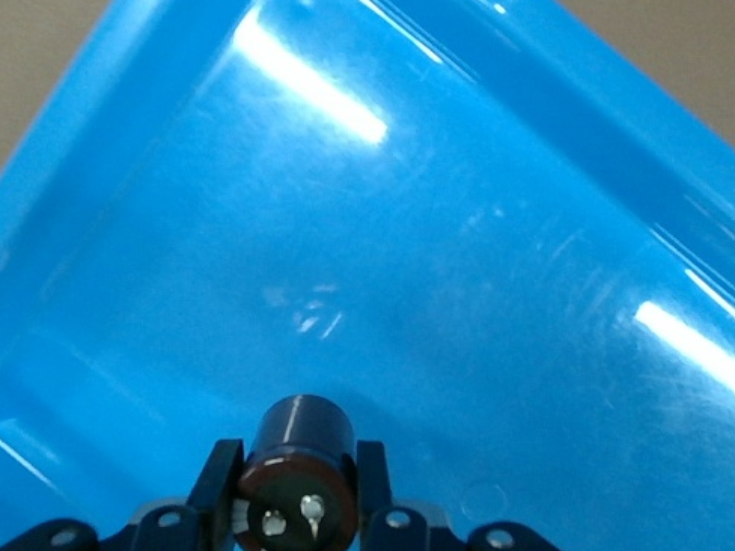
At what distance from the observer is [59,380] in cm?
21.5

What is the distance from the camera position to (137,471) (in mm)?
220

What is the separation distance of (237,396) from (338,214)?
0.077 meters

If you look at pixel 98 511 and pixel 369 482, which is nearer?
pixel 369 482

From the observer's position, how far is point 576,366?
0.207 metres

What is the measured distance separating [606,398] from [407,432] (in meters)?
0.070

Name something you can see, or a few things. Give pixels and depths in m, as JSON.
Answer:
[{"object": "capacitor", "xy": [297, 473], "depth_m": 0.130}, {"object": "blue plastic tray", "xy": [481, 270], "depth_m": 0.203}]

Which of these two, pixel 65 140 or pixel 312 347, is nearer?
pixel 65 140

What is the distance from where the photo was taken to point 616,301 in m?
0.203

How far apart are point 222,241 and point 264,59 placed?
64 mm

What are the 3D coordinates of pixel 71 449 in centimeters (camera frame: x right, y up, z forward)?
(-11.5, -6.8, 22.0)

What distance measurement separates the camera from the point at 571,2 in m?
0.189

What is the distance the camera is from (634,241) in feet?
0.653

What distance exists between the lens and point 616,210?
0.648 feet

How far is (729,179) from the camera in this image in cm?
16.5

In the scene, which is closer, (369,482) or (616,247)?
(369,482)

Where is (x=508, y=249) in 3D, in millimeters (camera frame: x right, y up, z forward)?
(47, 9, 201)

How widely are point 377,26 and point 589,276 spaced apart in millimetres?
110
